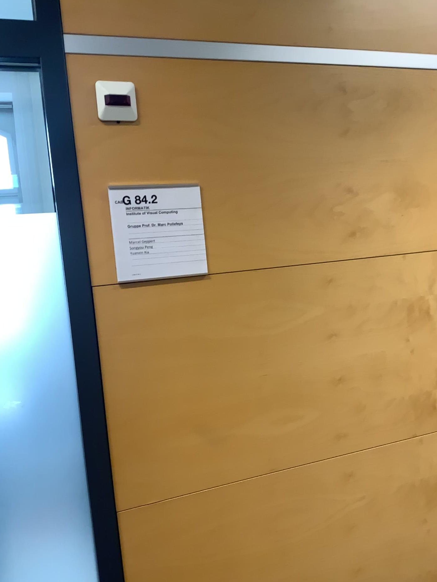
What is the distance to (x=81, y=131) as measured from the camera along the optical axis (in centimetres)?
107

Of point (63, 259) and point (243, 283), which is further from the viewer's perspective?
point (243, 283)

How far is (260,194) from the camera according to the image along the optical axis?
1215 millimetres

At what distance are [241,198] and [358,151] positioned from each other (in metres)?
0.36

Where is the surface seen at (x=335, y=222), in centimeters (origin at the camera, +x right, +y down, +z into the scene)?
(30, -18, 129)

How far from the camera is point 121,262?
1101 mm

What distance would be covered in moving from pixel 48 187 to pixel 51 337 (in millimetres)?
325

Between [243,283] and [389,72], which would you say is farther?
[389,72]

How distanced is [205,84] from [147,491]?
0.95 metres

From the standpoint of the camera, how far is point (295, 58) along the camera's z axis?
1243 millimetres

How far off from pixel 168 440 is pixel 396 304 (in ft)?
2.30

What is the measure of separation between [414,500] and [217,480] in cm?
59

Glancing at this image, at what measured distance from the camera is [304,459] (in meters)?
1.26

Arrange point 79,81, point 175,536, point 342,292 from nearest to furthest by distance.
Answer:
point 79,81 → point 175,536 → point 342,292

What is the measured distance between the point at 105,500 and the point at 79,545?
12 cm

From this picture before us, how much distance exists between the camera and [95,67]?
1082mm

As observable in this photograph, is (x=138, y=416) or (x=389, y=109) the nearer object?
(x=138, y=416)

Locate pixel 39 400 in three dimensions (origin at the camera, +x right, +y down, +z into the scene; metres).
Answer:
(-0.39, 0.24, 1.08)

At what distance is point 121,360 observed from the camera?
1.11m

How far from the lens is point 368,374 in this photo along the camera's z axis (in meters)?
1.33

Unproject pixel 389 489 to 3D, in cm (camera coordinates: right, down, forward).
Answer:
(46, 53, 135)

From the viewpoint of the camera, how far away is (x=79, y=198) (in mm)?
1069

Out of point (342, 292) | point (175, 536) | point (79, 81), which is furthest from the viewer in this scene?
point (342, 292)
